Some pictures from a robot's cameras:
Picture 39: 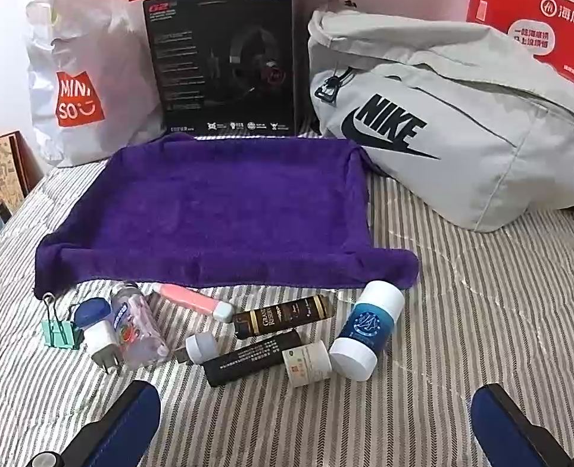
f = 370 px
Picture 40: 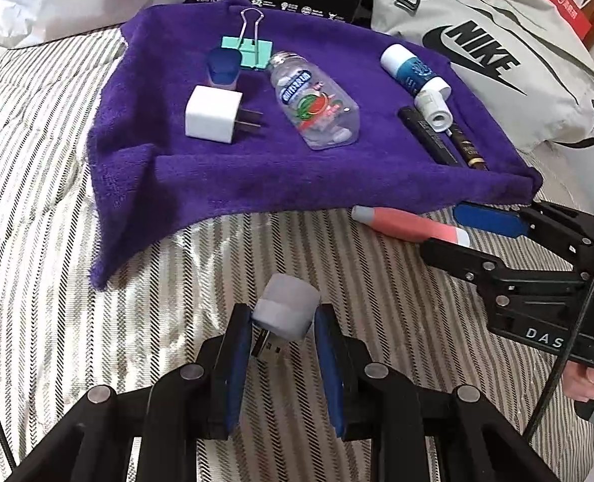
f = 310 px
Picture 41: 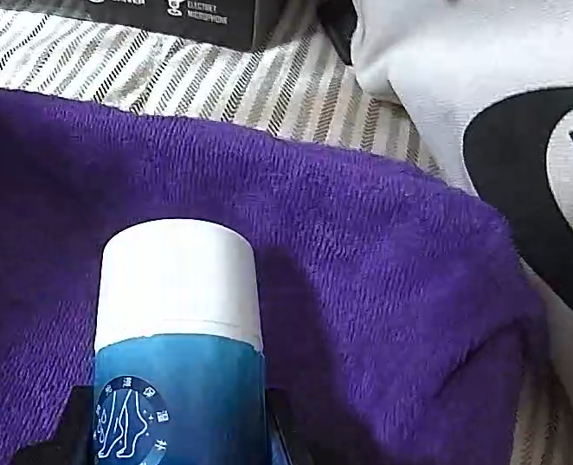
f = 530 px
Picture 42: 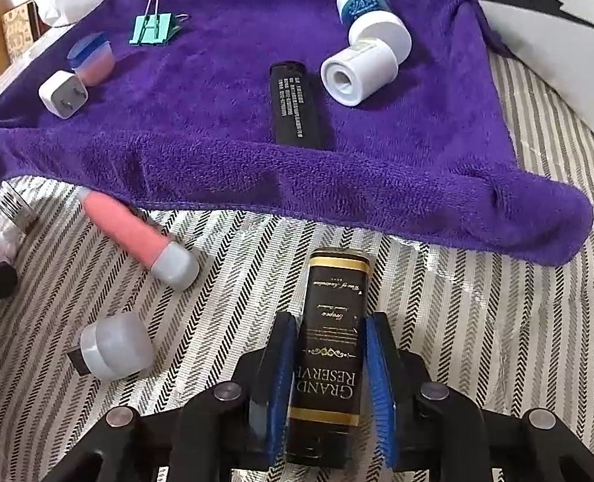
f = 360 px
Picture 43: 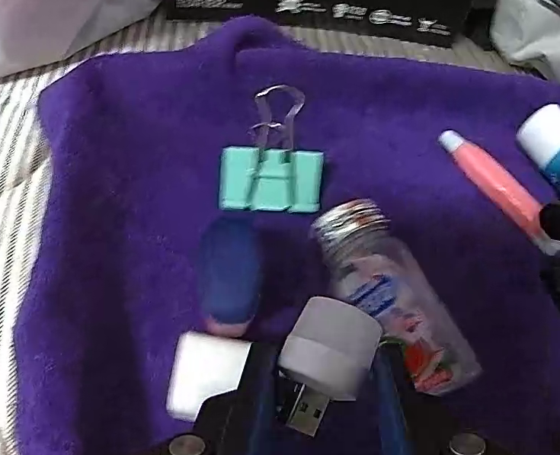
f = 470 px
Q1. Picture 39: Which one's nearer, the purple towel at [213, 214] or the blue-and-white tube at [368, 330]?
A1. blue-and-white tube

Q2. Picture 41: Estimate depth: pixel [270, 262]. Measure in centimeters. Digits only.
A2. 12.9

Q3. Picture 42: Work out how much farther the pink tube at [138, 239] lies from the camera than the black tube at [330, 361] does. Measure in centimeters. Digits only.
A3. 3.1

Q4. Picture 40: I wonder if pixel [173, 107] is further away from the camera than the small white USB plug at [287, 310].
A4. yes

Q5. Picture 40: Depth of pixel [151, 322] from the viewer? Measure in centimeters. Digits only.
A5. 12.2

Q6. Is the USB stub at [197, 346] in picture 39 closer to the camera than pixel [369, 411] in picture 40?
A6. no

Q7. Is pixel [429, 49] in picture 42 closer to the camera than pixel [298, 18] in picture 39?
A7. yes

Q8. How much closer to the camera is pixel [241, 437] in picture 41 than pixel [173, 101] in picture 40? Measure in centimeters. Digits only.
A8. 8.8

